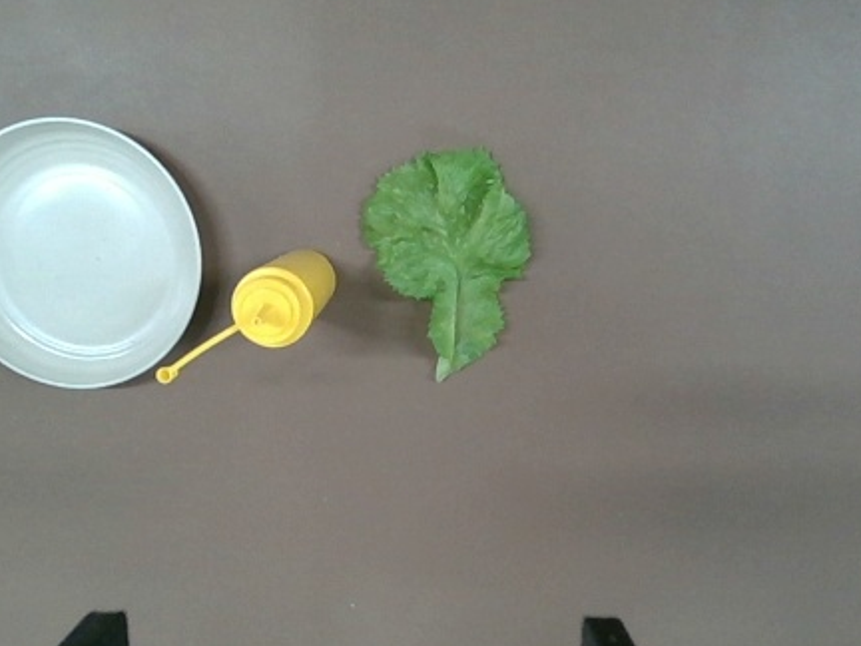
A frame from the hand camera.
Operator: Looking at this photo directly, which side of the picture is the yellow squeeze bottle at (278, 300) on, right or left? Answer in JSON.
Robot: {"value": "left"}
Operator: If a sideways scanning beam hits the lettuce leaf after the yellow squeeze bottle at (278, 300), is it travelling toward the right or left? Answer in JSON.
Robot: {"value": "right"}
